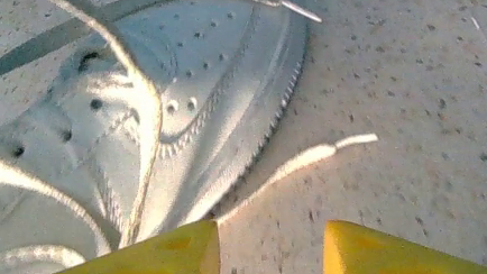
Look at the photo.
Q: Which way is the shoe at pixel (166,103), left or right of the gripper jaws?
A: left
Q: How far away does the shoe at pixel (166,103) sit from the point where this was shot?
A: 0.143 m
